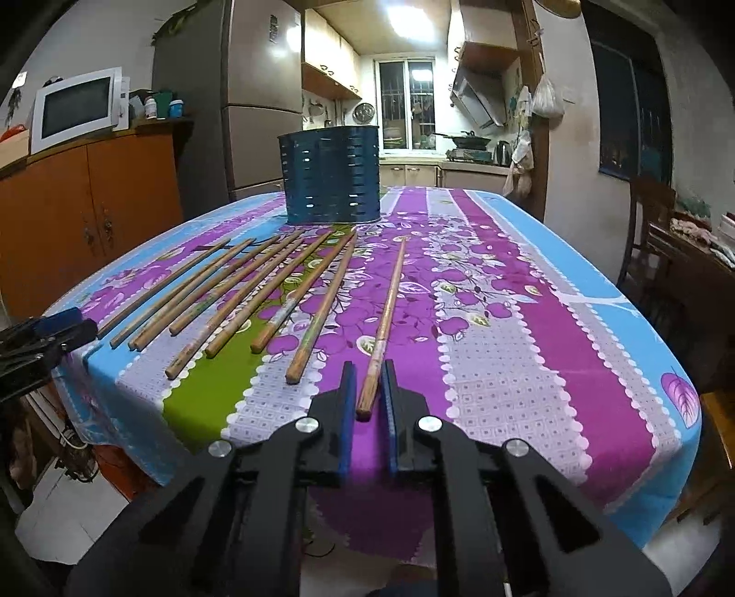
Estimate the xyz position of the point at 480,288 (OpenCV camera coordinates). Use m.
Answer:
(0.087, -0.012, 0.207)

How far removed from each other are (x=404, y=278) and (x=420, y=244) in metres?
0.088

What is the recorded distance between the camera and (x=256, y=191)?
1.036 m

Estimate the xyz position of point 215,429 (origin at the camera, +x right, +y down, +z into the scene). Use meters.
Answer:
(-0.069, 0.056, 0.104)

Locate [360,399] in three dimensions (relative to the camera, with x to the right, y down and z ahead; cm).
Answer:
(-0.4, 4.1, 11.5)

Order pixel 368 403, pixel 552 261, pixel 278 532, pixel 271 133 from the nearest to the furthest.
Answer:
1. pixel 278 532
2. pixel 368 403
3. pixel 552 261
4. pixel 271 133

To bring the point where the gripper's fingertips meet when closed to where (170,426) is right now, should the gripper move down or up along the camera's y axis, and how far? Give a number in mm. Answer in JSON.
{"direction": "down", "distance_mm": 26}

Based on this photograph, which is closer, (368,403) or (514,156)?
(368,403)

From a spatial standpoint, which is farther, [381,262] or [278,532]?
[381,262]

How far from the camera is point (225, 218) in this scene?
525mm

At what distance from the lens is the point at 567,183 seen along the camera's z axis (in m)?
1.158

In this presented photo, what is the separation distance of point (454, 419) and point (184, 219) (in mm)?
1379

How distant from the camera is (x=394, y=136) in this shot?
3235 millimetres

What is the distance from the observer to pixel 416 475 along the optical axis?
6.0cm

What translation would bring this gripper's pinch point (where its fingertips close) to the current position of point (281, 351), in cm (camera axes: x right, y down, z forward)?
(-5.1, -1.0, 2.4)

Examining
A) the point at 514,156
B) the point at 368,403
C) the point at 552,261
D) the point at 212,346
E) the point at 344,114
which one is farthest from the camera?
the point at 344,114

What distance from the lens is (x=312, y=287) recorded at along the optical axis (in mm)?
221

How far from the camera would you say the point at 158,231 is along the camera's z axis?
83.5 cm

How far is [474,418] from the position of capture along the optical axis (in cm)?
10.8

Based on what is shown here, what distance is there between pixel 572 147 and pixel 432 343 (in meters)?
1.643

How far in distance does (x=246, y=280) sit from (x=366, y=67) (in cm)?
391.3

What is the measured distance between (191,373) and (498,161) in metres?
2.167

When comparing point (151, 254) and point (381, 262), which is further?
point (151, 254)

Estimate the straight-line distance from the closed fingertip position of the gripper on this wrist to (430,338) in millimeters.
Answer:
48

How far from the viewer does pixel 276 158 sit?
1.106 meters

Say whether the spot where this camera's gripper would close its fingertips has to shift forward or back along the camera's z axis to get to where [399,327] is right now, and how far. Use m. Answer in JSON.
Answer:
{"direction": "forward", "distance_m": 0.040}

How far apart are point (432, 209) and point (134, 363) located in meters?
0.473
